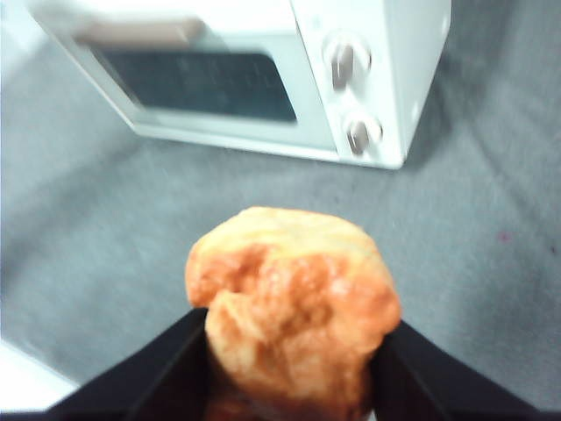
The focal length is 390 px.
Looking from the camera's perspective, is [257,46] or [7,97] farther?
[7,97]

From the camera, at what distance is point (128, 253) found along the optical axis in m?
0.460

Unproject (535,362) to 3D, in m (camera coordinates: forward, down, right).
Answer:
(0.287, 0.111, 0.179)

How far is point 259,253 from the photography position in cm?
8.8

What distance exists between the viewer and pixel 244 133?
1.468 feet

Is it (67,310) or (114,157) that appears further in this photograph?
(114,157)

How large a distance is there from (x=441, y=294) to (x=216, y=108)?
0.290m

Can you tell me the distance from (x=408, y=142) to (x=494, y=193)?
0.297 feet

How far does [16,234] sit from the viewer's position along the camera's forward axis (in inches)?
21.19

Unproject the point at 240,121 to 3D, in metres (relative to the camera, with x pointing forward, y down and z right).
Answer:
(0.430, -0.096, -0.051)

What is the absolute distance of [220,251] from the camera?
0.293 feet

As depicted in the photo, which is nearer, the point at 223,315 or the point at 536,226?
the point at 223,315

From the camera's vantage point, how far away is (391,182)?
40.4 cm

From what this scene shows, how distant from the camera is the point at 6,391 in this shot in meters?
0.408

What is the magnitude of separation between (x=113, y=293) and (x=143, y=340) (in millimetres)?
75

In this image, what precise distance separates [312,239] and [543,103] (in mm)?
414

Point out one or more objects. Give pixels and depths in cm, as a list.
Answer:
- oven (264, 79): 35.3 cm
- bread (294, 299): 8.1 cm

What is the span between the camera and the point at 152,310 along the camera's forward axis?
1.342 ft
